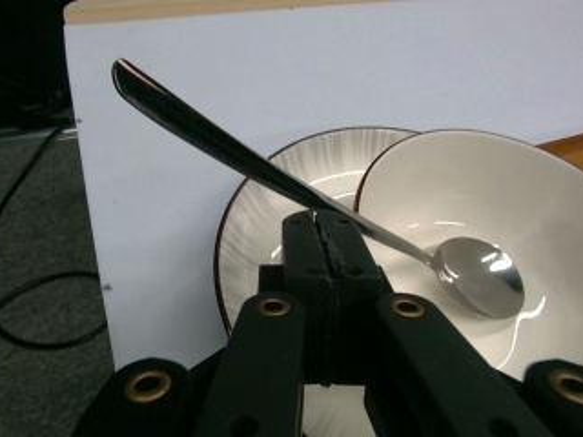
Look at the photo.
Estimate the true distance between pixel (x=542, y=297) and the bowl located at (x=560, y=237). Give it in mm. No need to be exact. Don't guess: give 'absent' if it isn't shown. Approx. 26 millimetres.
Need depth of pixel (x=112, y=51) from the camera. Give it in mm. No need to be exact. Approx. 293 millimetres.
Guess how far the saucer located at (x=259, y=226) is from the lens. Give it in mm. No need to be exact. Don't guess: give 'absent' if it isn't shown. Approx. 187 millimetres.
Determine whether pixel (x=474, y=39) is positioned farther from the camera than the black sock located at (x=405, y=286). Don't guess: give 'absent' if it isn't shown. absent
